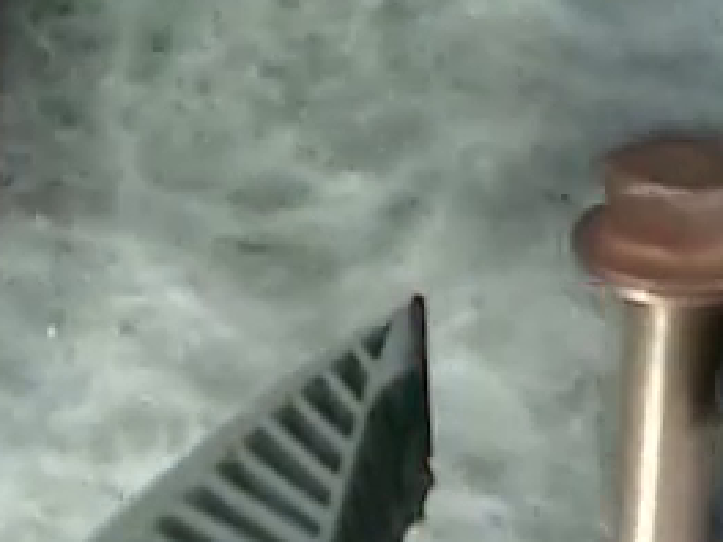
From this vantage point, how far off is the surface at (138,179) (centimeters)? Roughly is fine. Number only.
14

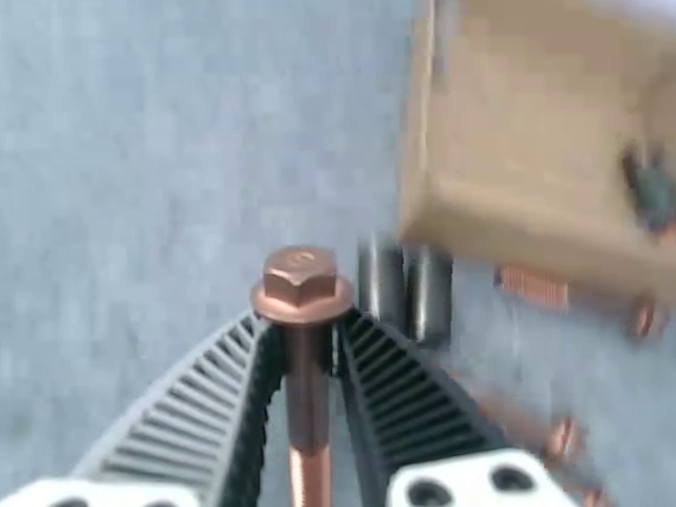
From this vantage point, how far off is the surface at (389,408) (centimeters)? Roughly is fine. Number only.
9

